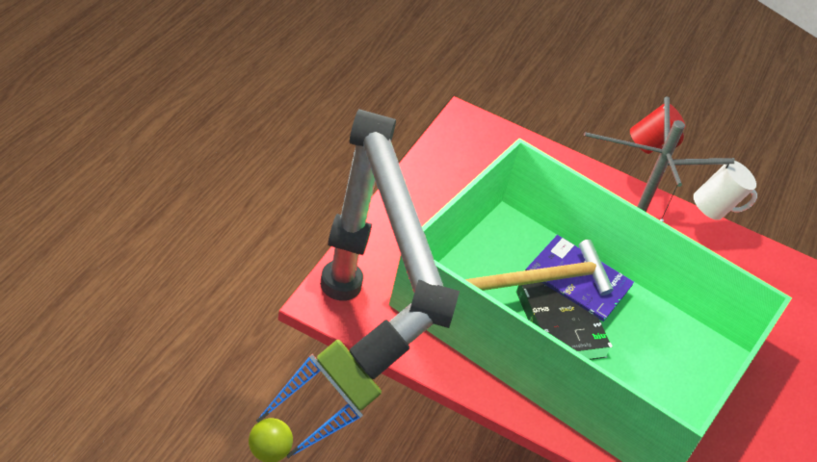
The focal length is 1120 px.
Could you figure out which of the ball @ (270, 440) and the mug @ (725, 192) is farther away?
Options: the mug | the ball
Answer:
the mug
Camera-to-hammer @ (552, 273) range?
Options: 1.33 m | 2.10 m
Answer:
2.10 m
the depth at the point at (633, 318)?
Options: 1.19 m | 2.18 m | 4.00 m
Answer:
2.18 m
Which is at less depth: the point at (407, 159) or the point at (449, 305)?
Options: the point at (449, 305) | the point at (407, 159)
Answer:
the point at (449, 305)
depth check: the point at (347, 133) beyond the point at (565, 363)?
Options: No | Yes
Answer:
Yes
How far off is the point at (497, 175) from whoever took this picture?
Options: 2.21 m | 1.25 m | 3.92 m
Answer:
2.21 m
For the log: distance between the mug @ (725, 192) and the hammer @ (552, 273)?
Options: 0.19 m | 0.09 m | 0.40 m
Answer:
0.40 m
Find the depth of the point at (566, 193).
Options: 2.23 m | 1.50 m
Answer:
2.23 m
